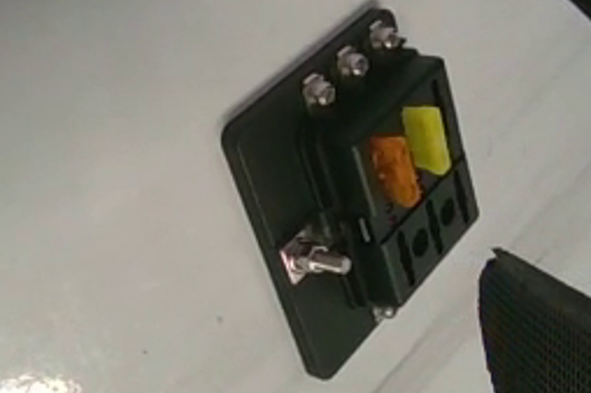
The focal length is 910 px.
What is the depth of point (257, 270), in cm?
24.1
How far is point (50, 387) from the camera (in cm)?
20.0
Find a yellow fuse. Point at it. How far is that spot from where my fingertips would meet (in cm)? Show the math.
Where the fingertips would meet: pixel (183, 264), depth ≈ 15.0 cm
Yellow fuse: pixel (419, 117), depth ≈ 23.9 cm
Ahead = object depth - fingertip depth = 23.9 - 15.0 = 8.9 cm
Right of the fingertips ≈ 5.8 cm
Down from the fingertips ≈ -2.8 cm
Distance = √(ahead² + right² + down²) = √(8.9² + 5.8² + (-2.8)²) = 11.0 cm
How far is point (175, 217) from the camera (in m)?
0.218
